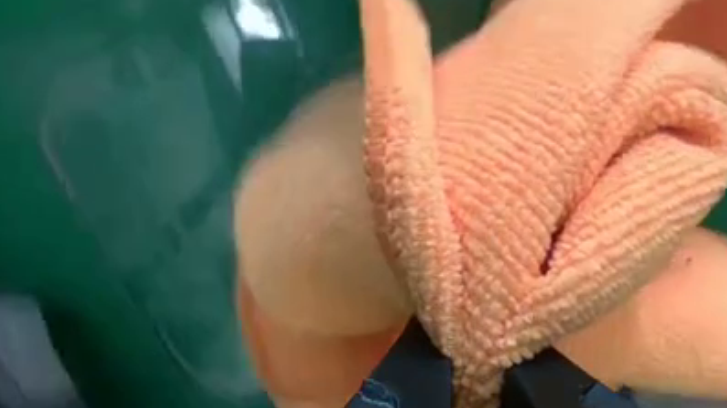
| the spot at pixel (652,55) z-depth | 102 millimeters |
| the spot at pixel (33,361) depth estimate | 256 millimeters |
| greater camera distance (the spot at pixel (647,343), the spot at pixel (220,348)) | The spot at pixel (220,348) |
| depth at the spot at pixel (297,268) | 113 millimeters |
